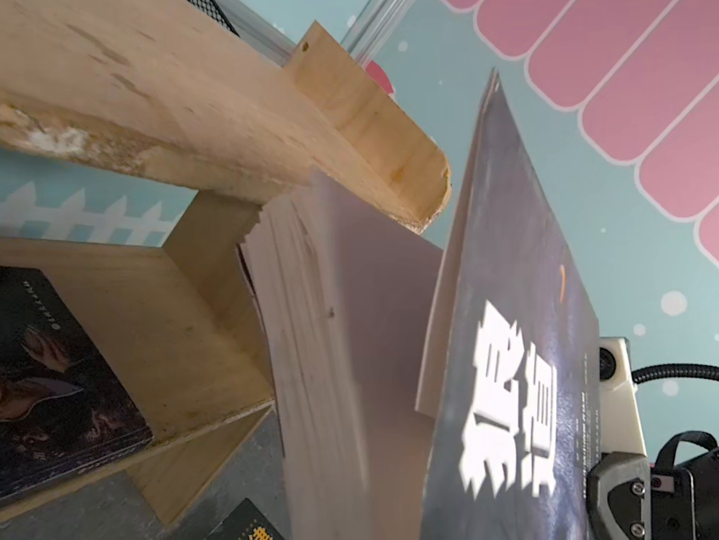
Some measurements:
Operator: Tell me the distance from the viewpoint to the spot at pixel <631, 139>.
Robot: about 64.3 centimetres
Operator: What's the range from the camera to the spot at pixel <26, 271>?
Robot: about 37.2 centimetres
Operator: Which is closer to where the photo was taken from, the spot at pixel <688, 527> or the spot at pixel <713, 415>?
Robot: the spot at pixel <688, 527>
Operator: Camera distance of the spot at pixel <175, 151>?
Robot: about 17.1 centimetres
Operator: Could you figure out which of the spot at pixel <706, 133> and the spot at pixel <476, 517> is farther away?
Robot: the spot at pixel <706, 133>
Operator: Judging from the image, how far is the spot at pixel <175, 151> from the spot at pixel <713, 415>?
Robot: about 72.3 centimetres
